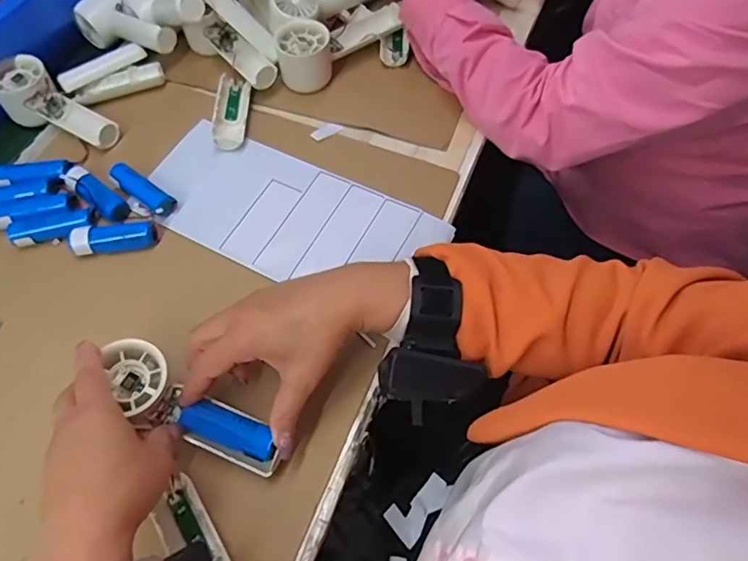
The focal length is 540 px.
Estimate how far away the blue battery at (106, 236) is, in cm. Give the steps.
Edges: (67, 243), (157, 234)
True size ~ 8.2 cm
Size in pixels = sqrt((157 - 67)**2 + (243 - 234)**2) = 90 px
Distance = focal length * true size / size in pixels = 540 * 8.2 / 90 = 49.2 cm
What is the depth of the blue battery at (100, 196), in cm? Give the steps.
Edges: (67, 170), (126, 218)
True size ~ 7.4 cm
Size in pixels = sqrt((126 - 67)**2 + (218 - 170)**2) = 76 px
Distance = focal length * true size / size in pixels = 540 * 7.4 / 76 = 52.6 cm
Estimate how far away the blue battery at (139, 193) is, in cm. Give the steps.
Edges: (111, 167), (172, 212)
True size ~ 7.3 cm
Size in pixels = sqrt((172 - 111)**2 + (212 - 167)**2) = 76 px
Distance = focal length * true size / size in pixels = 540 * 7.3 / 76 = 51.9 cm
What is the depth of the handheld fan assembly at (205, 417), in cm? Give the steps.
Edges: (101, 348), (274, 472)
True size ~ 15.6 cm
Size in pixels = sqrt((274 - 101)**2 + (472 - 348)**2) = 213 px
Distance = focal length * true size / size in pixels = 540 * 15.6 / 213 = 39.5 cm
